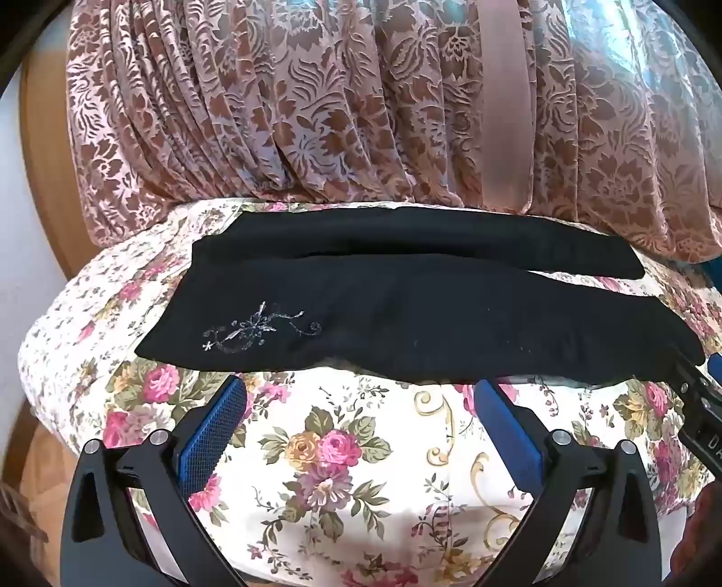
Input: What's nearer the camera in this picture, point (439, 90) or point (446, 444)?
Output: point (446, 444)
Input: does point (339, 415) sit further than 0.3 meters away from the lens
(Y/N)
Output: N.
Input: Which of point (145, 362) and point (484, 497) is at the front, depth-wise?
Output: point (484, 497)
